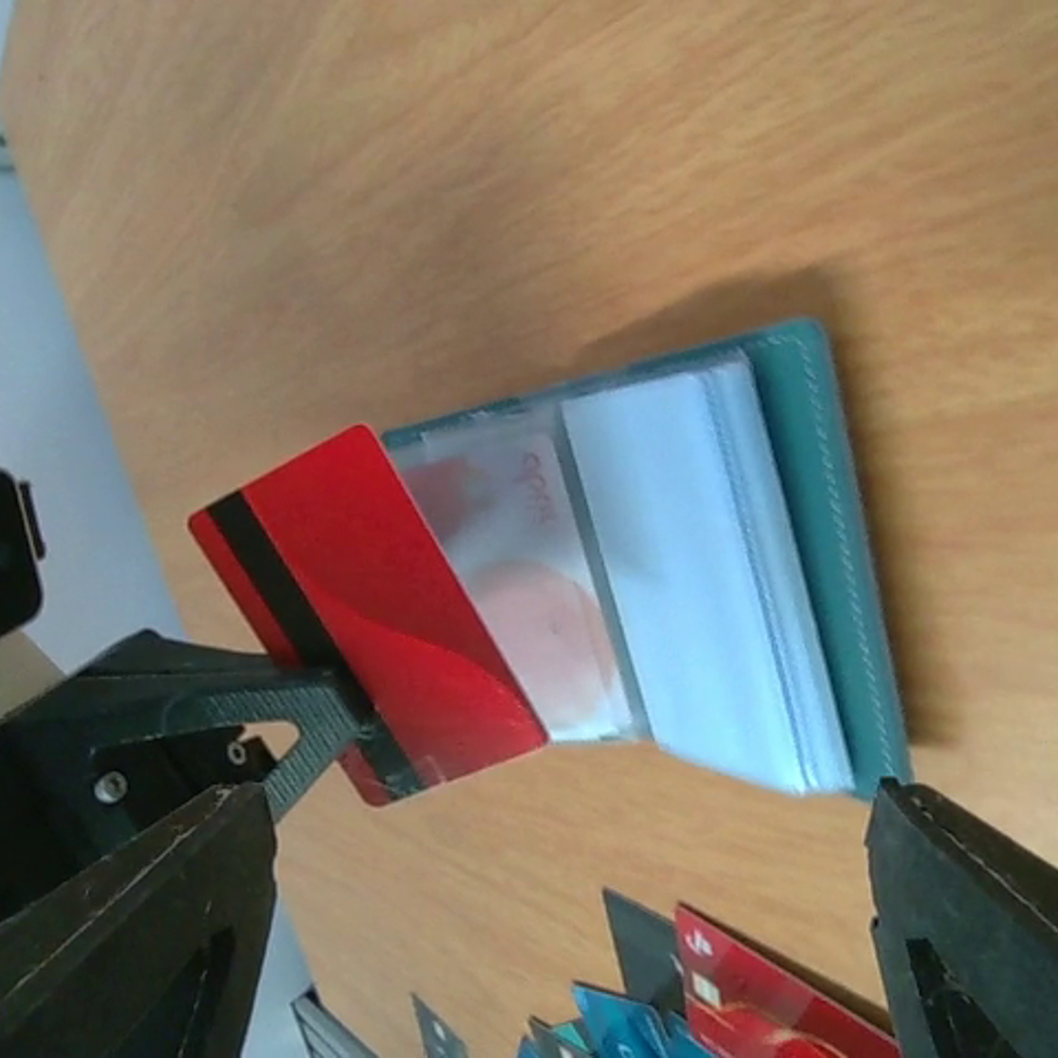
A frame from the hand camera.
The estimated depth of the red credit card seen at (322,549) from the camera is 19.3 centimeters.
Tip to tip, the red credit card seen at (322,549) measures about 8.3 centimeters.
